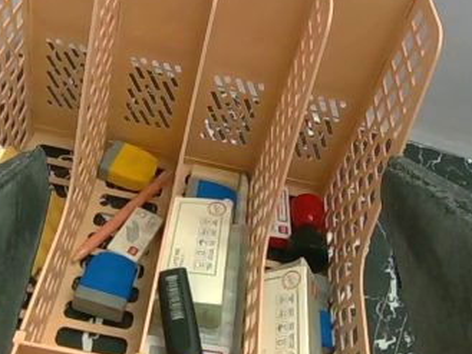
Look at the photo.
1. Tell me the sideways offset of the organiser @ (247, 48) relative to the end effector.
right 2.5 cm
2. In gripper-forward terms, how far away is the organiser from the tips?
about 27.6 cm
